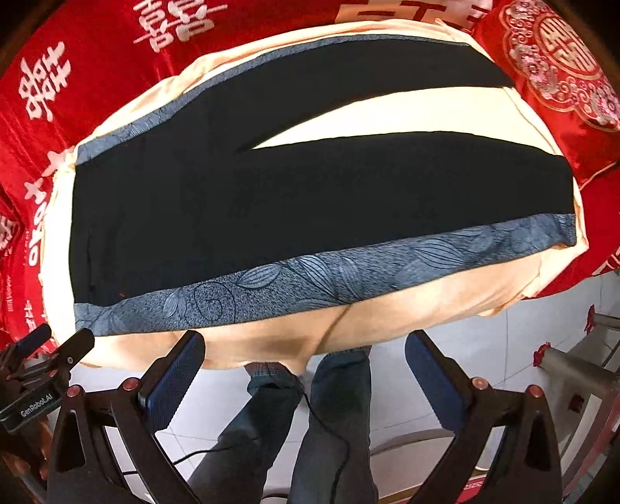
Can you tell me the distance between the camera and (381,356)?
70.5cm

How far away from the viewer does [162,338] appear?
11.32 inches

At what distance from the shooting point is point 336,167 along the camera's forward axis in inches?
8.46

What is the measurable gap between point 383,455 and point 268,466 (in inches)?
22.12

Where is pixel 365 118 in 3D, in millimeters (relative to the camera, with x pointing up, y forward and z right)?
(160, 225, 68)

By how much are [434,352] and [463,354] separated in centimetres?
79.5

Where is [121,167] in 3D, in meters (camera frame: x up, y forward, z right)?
(0.155, 0.283, -0.298)

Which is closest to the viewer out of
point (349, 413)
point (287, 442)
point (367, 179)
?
point (367, 179)

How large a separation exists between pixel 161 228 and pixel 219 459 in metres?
0.39

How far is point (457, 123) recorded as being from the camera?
20.7 cm

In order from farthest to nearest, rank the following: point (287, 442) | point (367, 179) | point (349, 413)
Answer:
point (287, 442), point (349, 413), point (367, 179)

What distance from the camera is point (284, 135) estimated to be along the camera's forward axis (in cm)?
24.0

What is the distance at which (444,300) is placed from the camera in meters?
0.24

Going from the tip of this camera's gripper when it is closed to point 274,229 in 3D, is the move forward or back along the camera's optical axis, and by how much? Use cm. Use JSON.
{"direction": "forward", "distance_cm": 9.7}

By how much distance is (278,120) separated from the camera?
24.0cm

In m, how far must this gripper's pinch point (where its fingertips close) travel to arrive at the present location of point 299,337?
0.13

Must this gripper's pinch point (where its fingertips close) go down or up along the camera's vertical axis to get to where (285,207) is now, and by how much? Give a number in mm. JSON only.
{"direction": "up", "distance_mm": 89}

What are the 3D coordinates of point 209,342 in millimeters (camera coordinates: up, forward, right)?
(-102, 279, -122)

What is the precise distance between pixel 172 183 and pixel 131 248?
0.340 ft

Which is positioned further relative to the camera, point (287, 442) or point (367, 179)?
point (287, 442)

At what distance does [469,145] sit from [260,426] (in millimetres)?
598

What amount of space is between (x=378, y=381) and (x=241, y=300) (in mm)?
663

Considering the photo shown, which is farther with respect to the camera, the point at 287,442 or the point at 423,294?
the point at 287,442

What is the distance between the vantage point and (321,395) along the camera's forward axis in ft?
1.60

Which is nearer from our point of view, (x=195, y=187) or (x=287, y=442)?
(x=195, y=187)

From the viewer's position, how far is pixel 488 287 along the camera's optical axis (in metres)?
0.23

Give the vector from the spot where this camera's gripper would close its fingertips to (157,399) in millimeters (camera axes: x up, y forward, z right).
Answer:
(-14, -63, -56)
